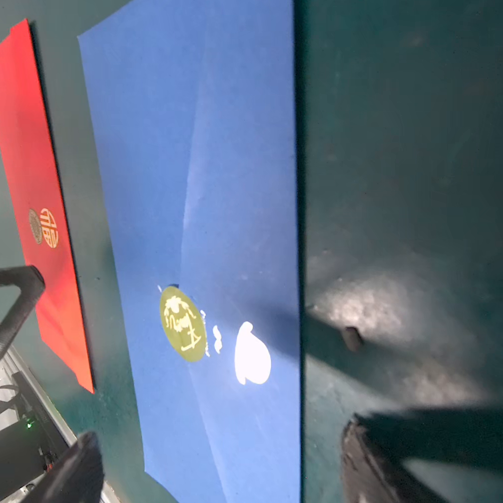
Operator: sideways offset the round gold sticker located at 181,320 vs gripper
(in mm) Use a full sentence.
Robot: The left/right gap between the gripper fingers and the round gold sticker located at 181,320 measures 14 millimeters to the left.
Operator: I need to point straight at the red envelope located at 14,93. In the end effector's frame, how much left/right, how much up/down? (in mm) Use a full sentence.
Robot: The in-plane displacement from the gripper axis to the red envelope located at 14,93 amounts to 132 millimeters to the left and 82 millimeters up.
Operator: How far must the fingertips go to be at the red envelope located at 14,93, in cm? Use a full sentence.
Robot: The red envelope located at 14,93 sits 23.7 centimeters from the gripper's fingertips.
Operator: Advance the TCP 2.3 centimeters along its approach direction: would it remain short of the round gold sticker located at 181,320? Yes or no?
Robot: Yes.
